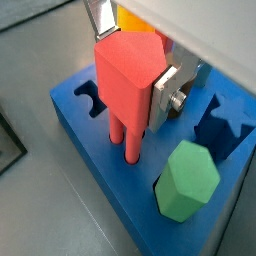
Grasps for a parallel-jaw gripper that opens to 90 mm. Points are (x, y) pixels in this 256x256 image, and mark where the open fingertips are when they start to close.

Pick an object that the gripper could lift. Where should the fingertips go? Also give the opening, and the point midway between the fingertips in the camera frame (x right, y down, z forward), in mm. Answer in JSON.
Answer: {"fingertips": [[157, 157], [207, 220]], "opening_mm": 59, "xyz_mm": [53, 42, 147]}

